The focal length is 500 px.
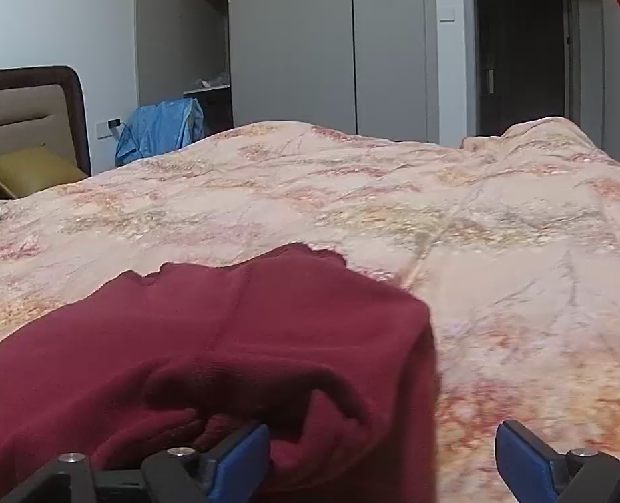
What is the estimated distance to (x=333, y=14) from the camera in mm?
2851

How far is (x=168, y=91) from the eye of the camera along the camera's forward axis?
3.27m

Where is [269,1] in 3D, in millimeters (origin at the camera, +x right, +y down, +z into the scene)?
(-305, -1621, 2960)

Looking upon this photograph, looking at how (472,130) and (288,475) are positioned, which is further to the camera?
(472,130)

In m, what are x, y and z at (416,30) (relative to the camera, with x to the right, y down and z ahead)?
(0.583, -1.330, 2.729)

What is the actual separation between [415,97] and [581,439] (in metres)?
2.88

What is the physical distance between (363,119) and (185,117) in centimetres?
106.4

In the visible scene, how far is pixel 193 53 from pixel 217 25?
424 millimetres

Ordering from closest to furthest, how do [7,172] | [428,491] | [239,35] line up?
1. [428,491]
2. [7,172]
3. [239,35]

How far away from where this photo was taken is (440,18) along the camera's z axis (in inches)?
105.05

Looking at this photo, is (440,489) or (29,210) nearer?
(440,489)

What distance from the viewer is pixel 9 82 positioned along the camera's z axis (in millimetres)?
1866

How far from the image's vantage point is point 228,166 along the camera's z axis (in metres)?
1.45

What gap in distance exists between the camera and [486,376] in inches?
10.31

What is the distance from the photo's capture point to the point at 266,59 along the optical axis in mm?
3064

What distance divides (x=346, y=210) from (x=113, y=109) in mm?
2638

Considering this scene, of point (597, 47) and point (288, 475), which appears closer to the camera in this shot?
point (288, 475)

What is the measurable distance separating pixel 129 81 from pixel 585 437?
3.23m

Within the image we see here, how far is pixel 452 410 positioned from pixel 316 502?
0.09 metres

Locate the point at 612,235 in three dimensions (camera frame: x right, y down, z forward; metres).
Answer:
(0.306, -0.023, 0.445)

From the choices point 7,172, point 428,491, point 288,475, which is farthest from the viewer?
point 7,172

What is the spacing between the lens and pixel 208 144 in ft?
5.62

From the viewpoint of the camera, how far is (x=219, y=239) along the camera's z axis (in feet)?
2.00
